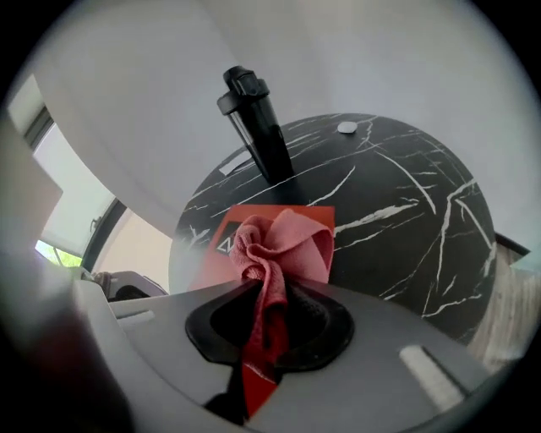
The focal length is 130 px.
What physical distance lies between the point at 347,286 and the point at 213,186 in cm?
43.1

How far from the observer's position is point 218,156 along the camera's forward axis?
0.676m

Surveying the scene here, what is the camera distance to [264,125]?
7.35 inches

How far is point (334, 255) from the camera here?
14.4cm

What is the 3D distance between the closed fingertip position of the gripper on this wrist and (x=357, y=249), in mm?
116

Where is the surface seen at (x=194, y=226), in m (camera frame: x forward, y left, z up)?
(0.303, 0.200, -0.030)

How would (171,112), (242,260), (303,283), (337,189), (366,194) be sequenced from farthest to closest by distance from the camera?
(171,112)
(337,189)
(366,194)
(242,260)
(303,283)

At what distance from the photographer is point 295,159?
0.304 metres

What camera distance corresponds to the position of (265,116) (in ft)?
0.578

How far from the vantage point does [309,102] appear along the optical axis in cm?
48.9

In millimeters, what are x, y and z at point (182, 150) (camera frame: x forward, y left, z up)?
(529, 452, 321)

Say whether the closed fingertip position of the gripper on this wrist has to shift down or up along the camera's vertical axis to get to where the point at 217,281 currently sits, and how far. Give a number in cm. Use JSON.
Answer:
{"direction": "down", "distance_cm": 3.1}

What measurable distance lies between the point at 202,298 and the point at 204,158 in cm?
74.5

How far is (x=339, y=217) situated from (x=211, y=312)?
0.179m

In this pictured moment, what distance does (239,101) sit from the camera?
0.468 ft

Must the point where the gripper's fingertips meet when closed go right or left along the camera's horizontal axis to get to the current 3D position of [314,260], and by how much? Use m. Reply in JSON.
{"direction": "right", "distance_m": 0.043}

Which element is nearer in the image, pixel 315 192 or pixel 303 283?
pixel 303 283

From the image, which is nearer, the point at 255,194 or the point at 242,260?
the point at 242,260

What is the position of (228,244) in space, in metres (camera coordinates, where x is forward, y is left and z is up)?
(0.174, 0.061, -0.043)

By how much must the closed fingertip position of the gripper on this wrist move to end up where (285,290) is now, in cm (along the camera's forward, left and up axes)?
(-1.4, -1.8, -0.7)

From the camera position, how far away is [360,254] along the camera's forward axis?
13.2 cm

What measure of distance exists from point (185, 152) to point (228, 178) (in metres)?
0.398

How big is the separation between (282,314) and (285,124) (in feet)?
2.192

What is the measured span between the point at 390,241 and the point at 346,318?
0.136 m

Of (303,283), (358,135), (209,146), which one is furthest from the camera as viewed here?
(209,146)

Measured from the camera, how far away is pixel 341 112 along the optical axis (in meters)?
0.440

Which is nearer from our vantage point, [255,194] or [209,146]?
[255,194]
